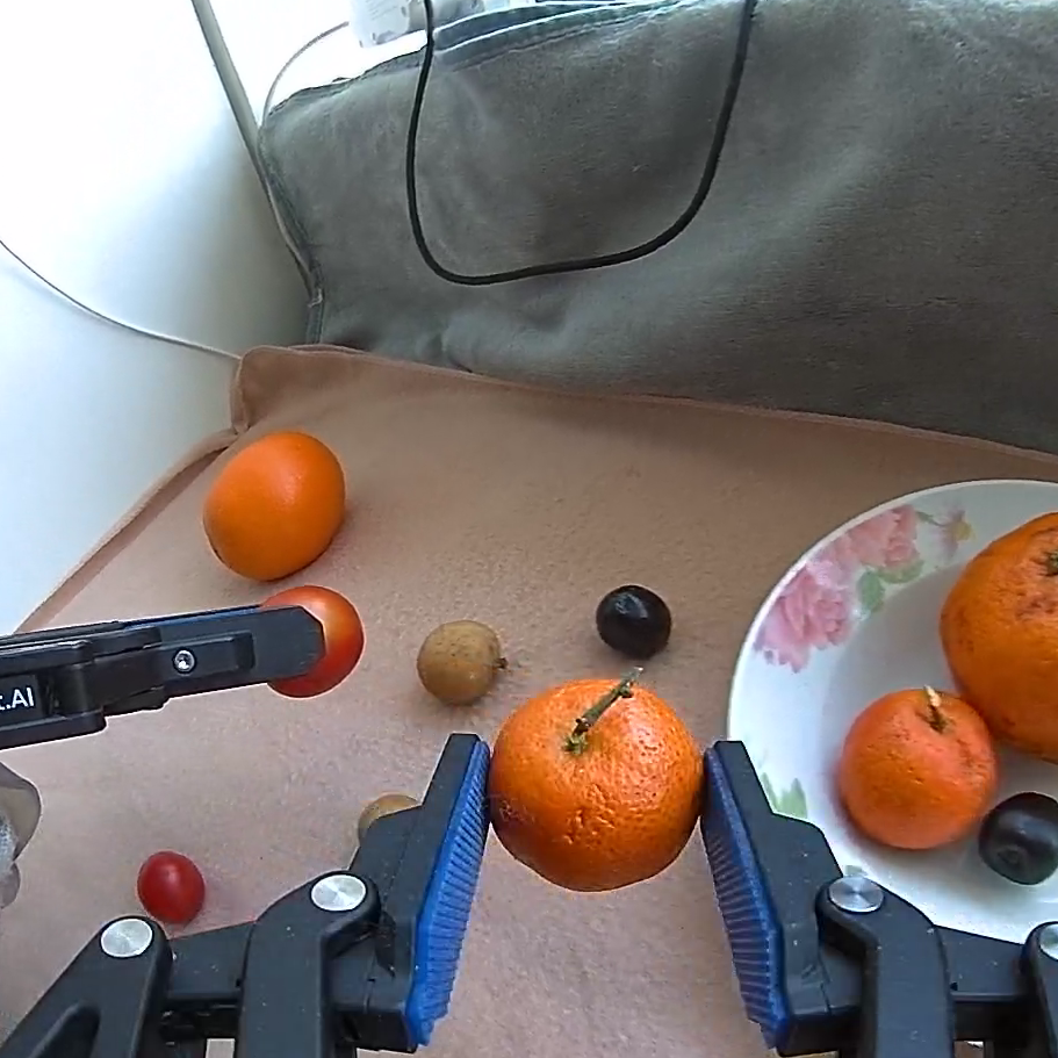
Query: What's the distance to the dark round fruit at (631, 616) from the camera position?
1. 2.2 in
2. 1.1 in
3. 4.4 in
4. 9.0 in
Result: 4.
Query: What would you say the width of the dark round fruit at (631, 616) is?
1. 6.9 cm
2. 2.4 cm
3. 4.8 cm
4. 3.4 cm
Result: 2.
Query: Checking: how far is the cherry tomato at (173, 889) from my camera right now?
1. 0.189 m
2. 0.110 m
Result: 1.
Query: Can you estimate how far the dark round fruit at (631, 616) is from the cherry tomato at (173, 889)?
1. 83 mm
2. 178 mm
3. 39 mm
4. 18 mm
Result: 2.
